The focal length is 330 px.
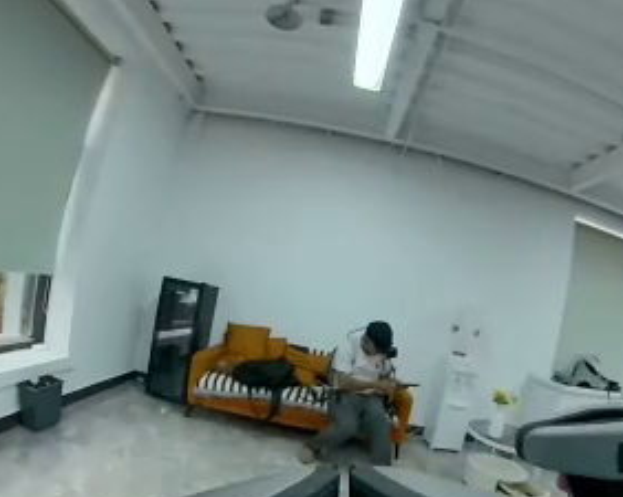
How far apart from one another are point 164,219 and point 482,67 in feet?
10.350

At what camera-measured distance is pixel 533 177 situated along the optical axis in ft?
10.093

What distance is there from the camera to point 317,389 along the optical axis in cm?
249.9

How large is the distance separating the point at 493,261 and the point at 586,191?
4.687 ft

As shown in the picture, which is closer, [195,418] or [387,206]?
[195,418]

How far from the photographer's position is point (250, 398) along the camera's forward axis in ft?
7.836

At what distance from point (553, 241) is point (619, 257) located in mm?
1071

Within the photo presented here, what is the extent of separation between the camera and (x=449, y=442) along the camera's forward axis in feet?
8.232

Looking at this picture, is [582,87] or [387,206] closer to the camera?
[582,87]

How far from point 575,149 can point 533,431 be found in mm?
3621

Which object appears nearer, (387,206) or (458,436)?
(458,436)

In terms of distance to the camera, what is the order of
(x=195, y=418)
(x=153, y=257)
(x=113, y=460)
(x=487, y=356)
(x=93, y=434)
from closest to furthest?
(x=113, y=460) → (x=93, y=434) → (x=195, y=418) → (x=487, y=356) → (x=153, y=257)

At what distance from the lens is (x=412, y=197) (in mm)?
3254

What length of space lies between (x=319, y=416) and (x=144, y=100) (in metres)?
2.998

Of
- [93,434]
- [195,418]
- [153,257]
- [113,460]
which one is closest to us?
[113,460]

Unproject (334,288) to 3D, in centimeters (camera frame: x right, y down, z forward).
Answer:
(21.9, 37.5, 314.6)

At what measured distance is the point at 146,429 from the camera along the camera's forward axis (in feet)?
6.824

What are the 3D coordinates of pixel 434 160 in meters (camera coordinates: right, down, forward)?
(1.243, -0.939, 3.312)

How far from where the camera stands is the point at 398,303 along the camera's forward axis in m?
3.077

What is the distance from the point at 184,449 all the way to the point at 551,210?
411.9cm

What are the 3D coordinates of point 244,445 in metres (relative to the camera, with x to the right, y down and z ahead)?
(-0.521, 1.424, 2.159)

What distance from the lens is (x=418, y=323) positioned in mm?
3030

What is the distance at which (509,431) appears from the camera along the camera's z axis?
1.939 meters
